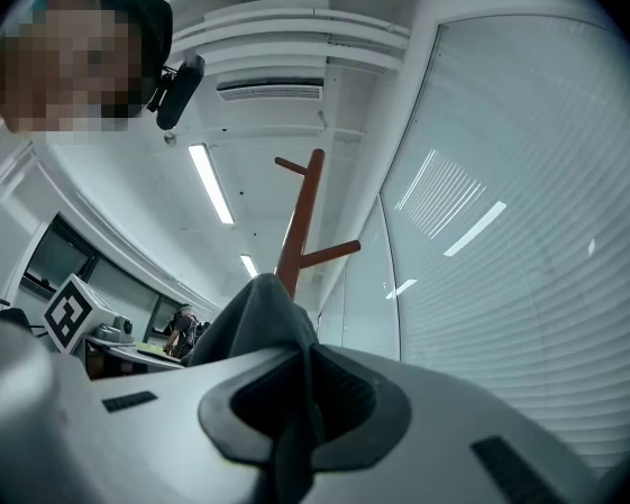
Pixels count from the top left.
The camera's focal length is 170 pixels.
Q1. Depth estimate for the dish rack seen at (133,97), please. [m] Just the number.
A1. not in this picture

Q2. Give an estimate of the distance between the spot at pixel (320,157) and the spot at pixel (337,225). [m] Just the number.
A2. 2.42

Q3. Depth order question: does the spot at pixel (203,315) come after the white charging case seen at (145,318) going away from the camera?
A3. not found

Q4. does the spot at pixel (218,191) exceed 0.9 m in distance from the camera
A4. yep

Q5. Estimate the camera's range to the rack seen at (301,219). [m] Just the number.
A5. 0.24

